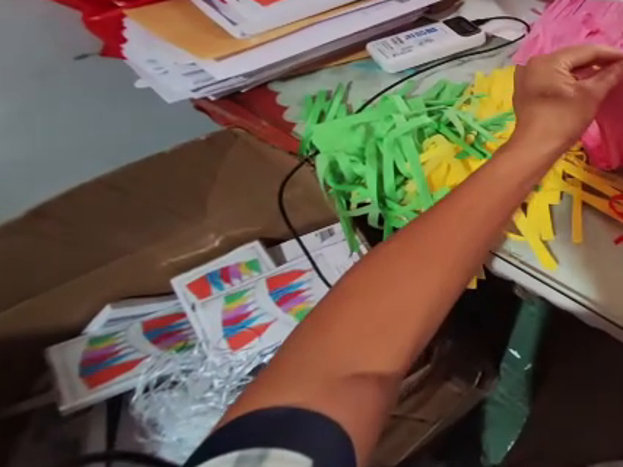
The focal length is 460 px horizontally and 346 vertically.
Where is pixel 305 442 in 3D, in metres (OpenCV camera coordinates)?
(0.005, 0.116, 0.266)

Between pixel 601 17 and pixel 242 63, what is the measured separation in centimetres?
48.0

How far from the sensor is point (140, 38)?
635mm

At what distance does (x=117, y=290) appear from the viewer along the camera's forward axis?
44.98 inches

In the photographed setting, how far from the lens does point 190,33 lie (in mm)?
602

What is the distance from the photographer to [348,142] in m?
0.497

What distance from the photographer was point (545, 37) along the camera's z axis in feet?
1.591

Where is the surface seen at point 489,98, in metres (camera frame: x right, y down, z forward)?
(0.171, -0.185, 0.475)

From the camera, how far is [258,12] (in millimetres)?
557

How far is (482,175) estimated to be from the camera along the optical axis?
0.306 meters

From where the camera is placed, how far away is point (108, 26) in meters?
0.661

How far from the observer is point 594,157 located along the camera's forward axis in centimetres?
39.0

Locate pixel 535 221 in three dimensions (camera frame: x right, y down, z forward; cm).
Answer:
(18.7, 0.0, 40.4)
